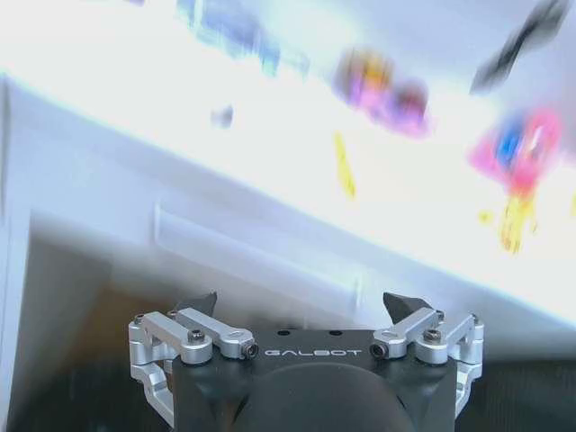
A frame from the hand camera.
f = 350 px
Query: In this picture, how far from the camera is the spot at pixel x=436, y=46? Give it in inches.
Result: Along the camera's viewing axis, the spot at pixel x=436, y=46 is 26 inches out.
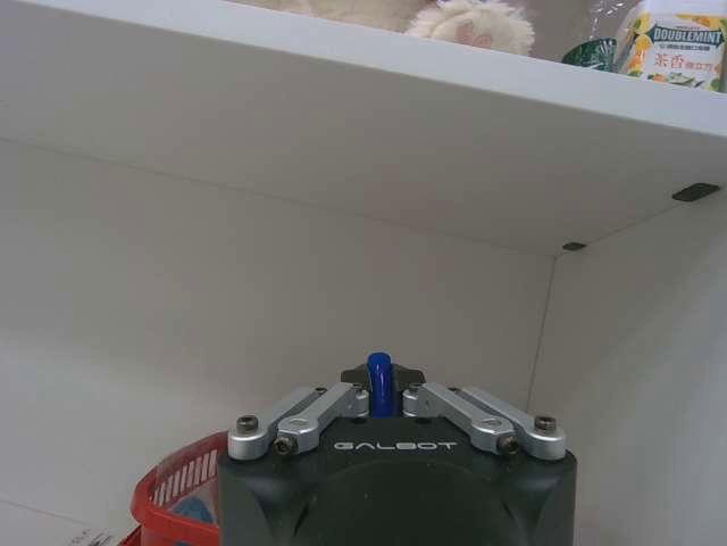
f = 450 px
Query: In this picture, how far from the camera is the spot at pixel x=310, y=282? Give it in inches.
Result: Along the camera's viewing axis, the spot at pixel x=310, y=282 is 16 inches out.
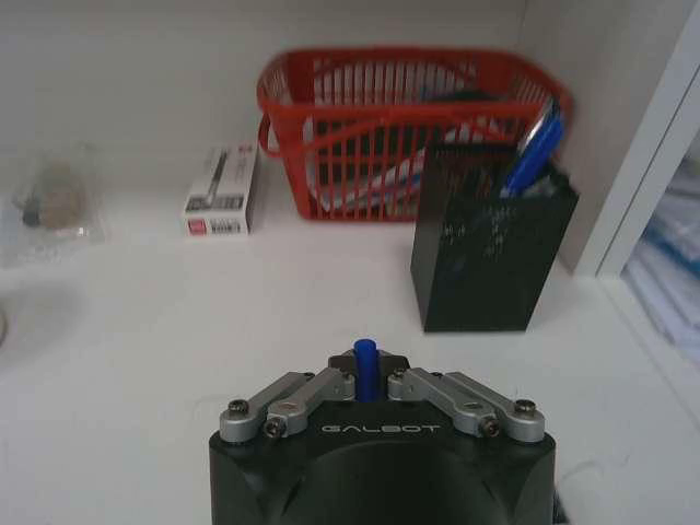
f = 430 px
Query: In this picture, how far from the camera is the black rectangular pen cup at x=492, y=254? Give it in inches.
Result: Along the camera's viewing axis, the black rectangular pen cup at x=492, y=254 is 10 inches out.
